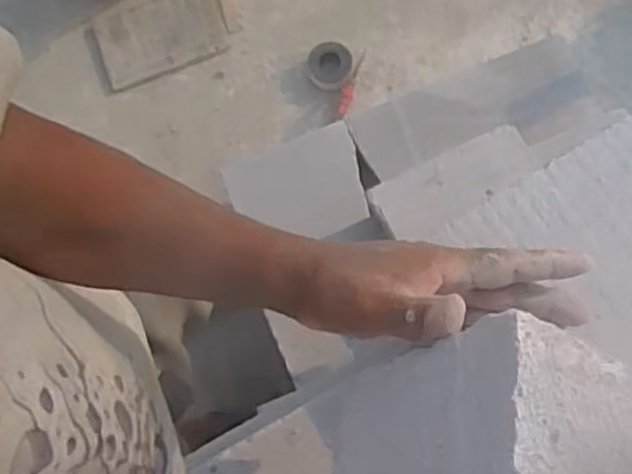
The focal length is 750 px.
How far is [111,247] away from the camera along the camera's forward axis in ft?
1.35

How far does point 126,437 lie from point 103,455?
0.03m

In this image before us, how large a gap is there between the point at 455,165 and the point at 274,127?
52.7cm

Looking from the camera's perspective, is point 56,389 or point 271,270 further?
point 271,270

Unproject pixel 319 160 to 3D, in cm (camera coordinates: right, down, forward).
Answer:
(0.7, -12.7, 124.3)

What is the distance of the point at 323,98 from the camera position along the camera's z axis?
141.7 centimetres

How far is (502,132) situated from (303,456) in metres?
0.59

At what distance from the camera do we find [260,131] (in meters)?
1.45

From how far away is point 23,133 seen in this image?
409 mm

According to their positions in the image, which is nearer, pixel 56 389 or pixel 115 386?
pixel 56 389

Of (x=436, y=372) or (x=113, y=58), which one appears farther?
(x=113, y=58)

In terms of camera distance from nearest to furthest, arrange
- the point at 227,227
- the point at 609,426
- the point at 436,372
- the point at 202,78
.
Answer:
the point at 609,426 < the point at 436,372 < the point at 227,227 < the point at 202,78

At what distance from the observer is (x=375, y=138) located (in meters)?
1.27

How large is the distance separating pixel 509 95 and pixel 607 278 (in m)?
0.80

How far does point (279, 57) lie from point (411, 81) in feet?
0.86

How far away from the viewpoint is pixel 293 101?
1.44 metres

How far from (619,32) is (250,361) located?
36.66 inches

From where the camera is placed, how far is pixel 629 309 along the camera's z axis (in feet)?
1.63

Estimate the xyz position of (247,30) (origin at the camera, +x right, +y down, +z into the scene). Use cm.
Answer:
(-13.4, -40.8, 148.7)

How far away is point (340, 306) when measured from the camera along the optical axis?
0.37 meters

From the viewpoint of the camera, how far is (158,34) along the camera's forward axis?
4.901 ft

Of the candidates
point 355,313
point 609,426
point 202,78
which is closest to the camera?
point 609,426

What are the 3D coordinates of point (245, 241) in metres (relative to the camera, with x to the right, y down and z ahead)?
(-0.037, 0.002, 0.402)
